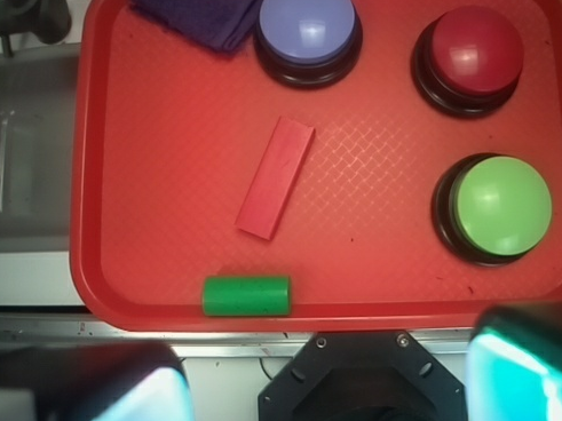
**On which side should I place a label so it stays clear of the orange-red tray located at (111, 155), left or right?**
Right

**Which direction, right or left in the image, do you nudge the red button located at (476, 48) to move it nearer the red rectangular block located at (276, 175)?**
Left

**From the camera's view, which side of the red button located at (476, 48) faces away from the green cylinder located at (247, 295), left or right, so a sideways reach there won't hit the green cylinder located at (247, 295)?**
Right

**If you spun the picture half a turn, which of the green cylinder located at (247, 295) or the red button located at (476, 48) would sit higher in the frame?**
The green cylinder

**Starting at the middle of the photo, does the path to the orange-red tray located at (111, 155) head away from or towards the right border?**
Away from

**Reading the picture like a line of English text, which of the green button located at (501, 204) or the red rectangular block located at (276, 175) would you reach last?**
The green button

